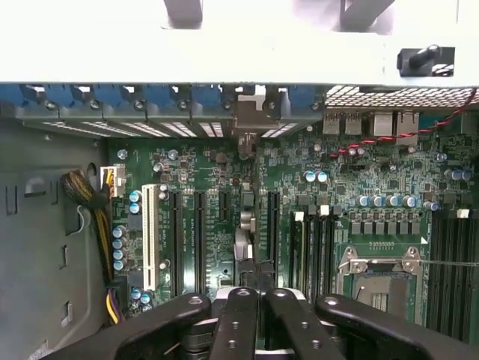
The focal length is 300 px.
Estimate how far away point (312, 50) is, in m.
0.095
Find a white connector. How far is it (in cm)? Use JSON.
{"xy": [150, 191], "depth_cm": 23.3}
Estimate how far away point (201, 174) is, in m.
0.246
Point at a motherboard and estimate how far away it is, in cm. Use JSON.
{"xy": [356, 224], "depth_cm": 24.6}
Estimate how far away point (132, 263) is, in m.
0.248
